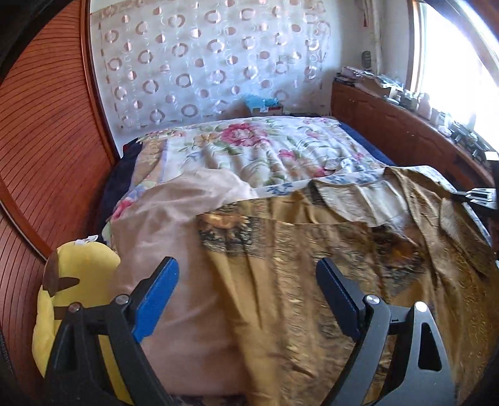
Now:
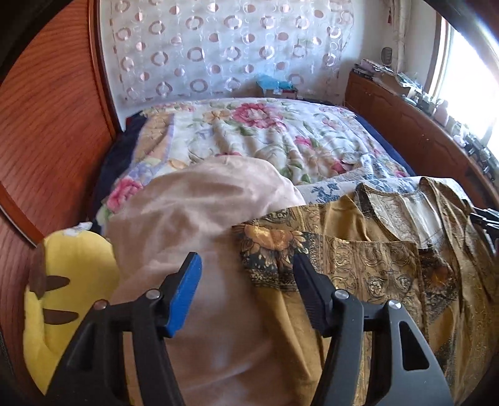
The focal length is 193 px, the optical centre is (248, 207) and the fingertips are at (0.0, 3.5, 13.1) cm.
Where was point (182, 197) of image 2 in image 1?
[163, 200]
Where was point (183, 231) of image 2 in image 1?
[163, 221]
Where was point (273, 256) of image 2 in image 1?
[222, 232]
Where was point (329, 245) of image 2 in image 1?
[271, 226]
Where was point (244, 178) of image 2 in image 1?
[207, 184]
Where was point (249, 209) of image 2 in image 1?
[209, 204]
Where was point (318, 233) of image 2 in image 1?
[262, 217]
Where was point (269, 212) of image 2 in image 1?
[222, 205]
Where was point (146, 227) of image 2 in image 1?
[138, 224]
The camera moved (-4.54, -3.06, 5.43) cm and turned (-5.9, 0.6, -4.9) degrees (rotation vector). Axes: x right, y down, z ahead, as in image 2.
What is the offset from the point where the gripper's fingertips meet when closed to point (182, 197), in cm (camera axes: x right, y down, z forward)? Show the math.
Match in image 1: (163, 200)
Lens distortion: small
Without the rotation = (163, 200) rotated by (5.9, -0.6, 4.9) degrees = (161, 172)
Parallax in y = 172 − 197 = -25 px
Pixels from centre = 172 − 207 = -35 px
Depth = (focal length × move down − pixels from centre × move ahead) / parallax = (193 × (-3.06) − (-35) × 5.43) / (-25) = (-590.58 − (-190.05)) / (-25) = -400.53 / (-25) = 16.0 cm
Right of the camera ≈ -5.7 cm
Down from the camera ≈ -0.9 cm
Offset = (right, down, depth) − fingertips = (-5.7, -0.9, 16.0) − (0.0, 3.5, 13.1) = (-5.7, -4.4, 2.9) cm
Would the fingertips close on that exact spot? no
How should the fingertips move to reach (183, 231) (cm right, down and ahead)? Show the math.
Match in image 1: (163, 221)
Lens distortion: small
Without the rotation = (163, 221) rotated by (5.9, -0.6, 4.9) degrees = (161, 194)
Parallax in y = 194 − 231 = -37 px
Pixels from centre = 194 − 207 = -13 px
Depth = (focal length × move down − pixels from centre × move ahead) / parallax = (193 × (-3.06) − (-13) × 5.43) / (-37) = (-590.58 − (-70.59)) / (-37) = -519.99 / (-37) = 14.1 cm
Right of the camera ≈ -5.0 cm
Down from the camera ≈ 1.8 cm
Offset = (right, down, depth) − fingertips = (-5.0, 1.8, 14.1) − (0.0, 3.5, 13.1) = (-5.0, -1.7, 1.0) cm
Would the fingertips close on that exact spot? no
